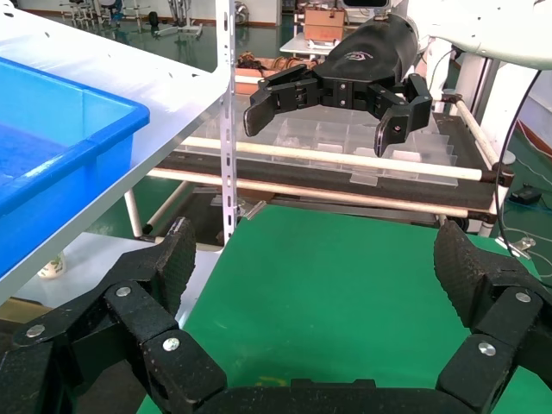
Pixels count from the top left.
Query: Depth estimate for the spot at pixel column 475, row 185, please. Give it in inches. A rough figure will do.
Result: 38
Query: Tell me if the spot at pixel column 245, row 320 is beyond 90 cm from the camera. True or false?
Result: False
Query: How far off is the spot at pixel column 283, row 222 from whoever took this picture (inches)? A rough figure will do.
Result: 32
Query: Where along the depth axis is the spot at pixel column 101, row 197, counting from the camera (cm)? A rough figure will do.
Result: 35
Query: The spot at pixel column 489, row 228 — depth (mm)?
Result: 964
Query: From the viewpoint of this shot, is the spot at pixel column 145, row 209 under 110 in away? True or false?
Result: True
